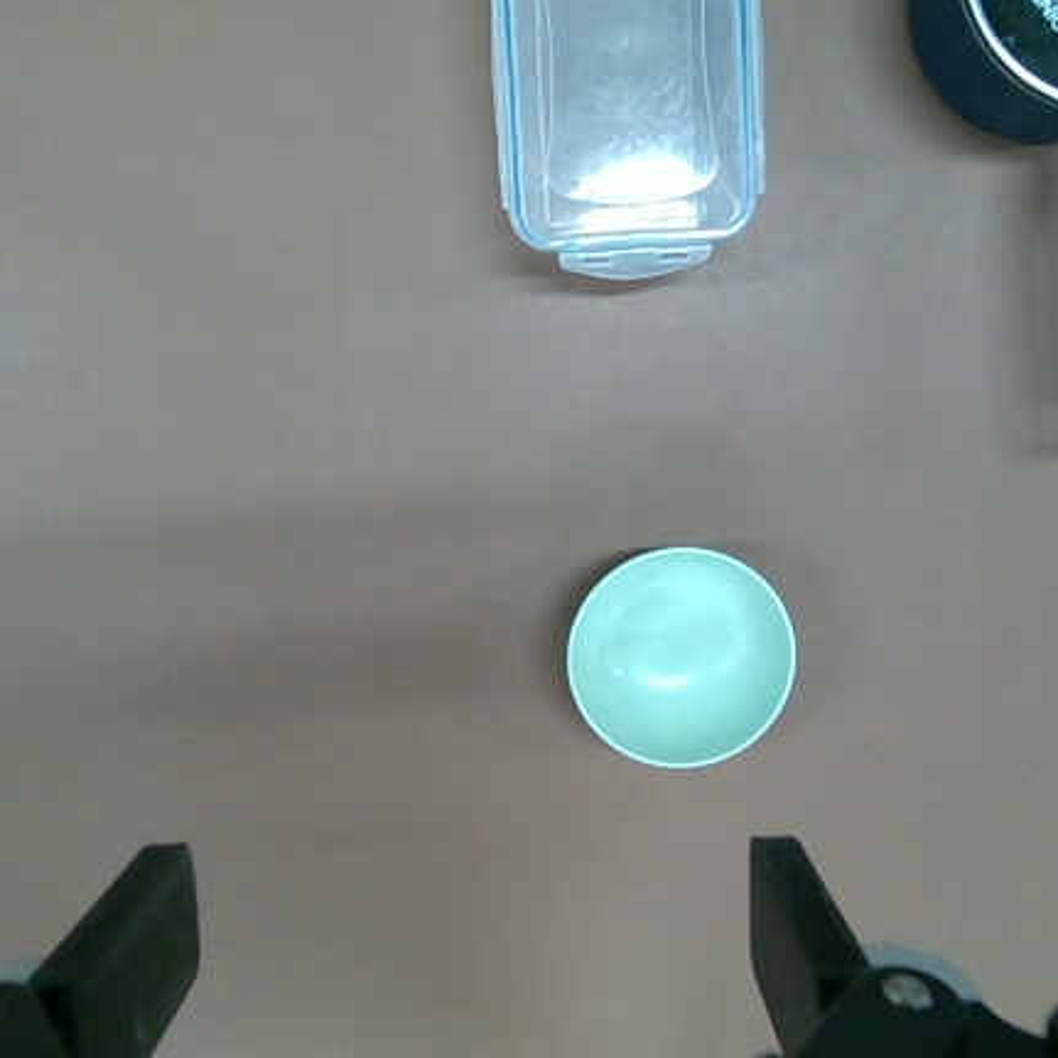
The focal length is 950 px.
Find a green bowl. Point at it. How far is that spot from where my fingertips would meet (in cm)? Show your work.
Where the fingertips would meet: at (473, 857), depth ≈ 16.4 cm
Green bowl: at (681, 641), depth ≈ 61.4 cm
Ahead = object depth - fingertip depth = 61.4 - 16.4 = 45.0 cm
Right of the fingertips ≈ 10.4 cm
Down from the fingertips ≈ 2.4 cm
Distance = √(ahead² + right² + down²) = √(45.0² + 10.4² + 2.4²) = 46.2 cm
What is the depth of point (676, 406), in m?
0.595
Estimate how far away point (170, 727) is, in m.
0.633
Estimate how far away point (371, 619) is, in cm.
61.9
